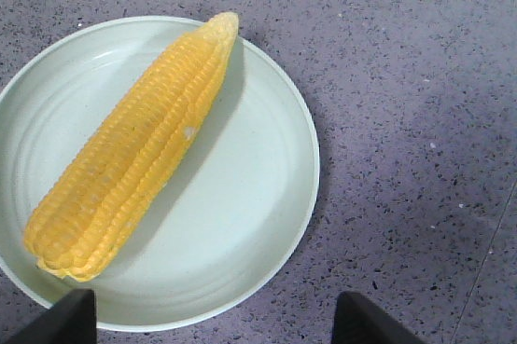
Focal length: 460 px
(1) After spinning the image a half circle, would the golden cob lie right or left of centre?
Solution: right
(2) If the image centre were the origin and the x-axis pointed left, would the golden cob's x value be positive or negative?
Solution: positive
